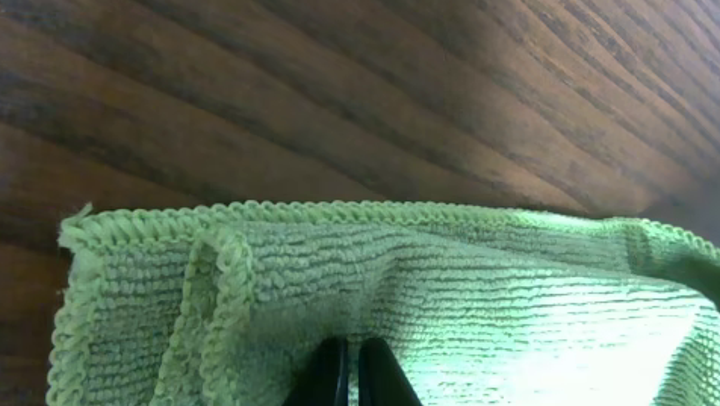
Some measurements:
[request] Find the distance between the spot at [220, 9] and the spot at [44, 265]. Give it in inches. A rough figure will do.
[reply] 2in
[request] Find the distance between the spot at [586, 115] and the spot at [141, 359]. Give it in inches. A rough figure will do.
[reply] 5in
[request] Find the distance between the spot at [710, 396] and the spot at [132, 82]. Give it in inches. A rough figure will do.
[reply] 6in
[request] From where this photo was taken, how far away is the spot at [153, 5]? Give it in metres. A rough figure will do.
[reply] 0.07m
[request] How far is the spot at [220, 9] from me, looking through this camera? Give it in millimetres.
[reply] 76mm
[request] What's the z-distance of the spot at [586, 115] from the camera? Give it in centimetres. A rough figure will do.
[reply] 13cm
